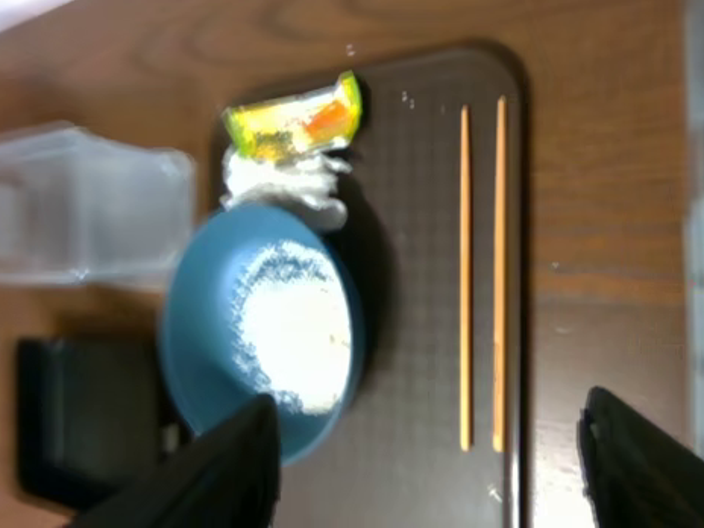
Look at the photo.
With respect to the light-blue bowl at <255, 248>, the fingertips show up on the right side of the frame.
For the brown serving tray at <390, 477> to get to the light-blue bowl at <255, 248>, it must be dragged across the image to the left.
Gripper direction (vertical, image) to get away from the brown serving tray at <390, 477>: up.
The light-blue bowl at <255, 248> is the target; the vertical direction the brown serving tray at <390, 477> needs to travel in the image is up.
